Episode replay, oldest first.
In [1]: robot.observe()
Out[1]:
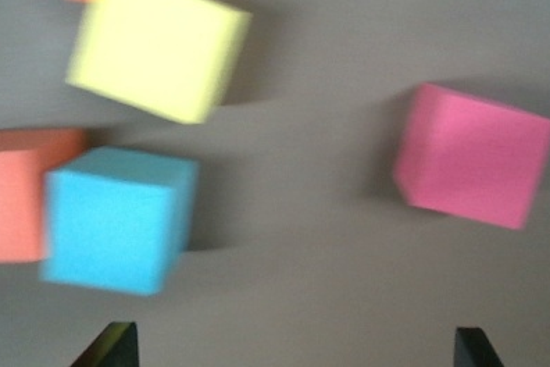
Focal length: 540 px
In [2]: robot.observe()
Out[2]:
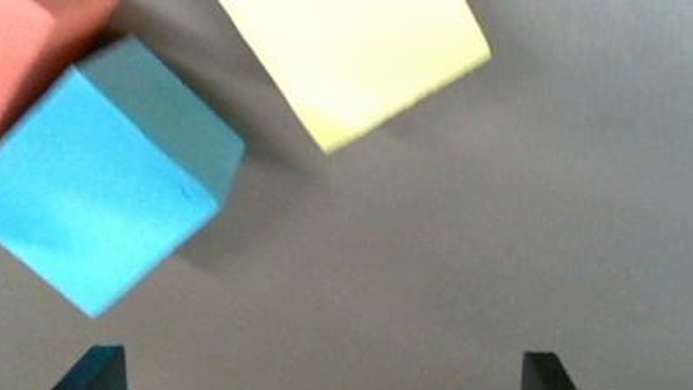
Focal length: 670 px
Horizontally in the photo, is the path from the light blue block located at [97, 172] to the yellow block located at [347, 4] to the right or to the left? right
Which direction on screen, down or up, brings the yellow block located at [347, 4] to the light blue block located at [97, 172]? down
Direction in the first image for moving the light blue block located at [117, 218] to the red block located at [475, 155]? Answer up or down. up
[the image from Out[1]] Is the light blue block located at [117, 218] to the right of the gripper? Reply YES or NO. NO.
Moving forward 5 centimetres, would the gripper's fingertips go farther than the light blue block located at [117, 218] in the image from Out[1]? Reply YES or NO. NO.
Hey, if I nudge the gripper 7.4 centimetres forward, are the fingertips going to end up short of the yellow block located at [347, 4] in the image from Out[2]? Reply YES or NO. NO.
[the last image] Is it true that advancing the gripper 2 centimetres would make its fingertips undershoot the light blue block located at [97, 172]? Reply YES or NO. YES.
